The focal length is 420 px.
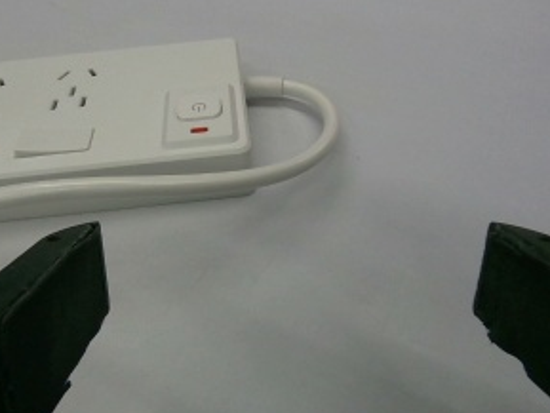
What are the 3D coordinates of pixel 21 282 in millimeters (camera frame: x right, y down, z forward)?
(-42, 13, 65)

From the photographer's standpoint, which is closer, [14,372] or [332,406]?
[14,372]

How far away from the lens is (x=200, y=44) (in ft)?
0.67

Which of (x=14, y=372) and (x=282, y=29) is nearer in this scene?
(x=14, y=372)

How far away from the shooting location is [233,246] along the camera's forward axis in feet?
0.51

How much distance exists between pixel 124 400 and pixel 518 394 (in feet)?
0.37

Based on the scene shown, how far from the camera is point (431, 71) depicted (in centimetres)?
22.3

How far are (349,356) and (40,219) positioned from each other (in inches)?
5.14

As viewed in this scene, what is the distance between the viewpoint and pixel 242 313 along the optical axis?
13.6cm

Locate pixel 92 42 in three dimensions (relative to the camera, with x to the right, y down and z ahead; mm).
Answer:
(-116, -104, 256)

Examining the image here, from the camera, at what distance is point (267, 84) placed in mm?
204

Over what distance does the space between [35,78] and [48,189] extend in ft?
0.28

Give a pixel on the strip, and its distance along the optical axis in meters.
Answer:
[40,126], 0.165 meters

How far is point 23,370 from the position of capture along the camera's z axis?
6.1 centimetres

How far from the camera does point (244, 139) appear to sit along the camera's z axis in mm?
156

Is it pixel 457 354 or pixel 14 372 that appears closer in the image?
pixel 14 372

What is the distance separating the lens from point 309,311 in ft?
0.45
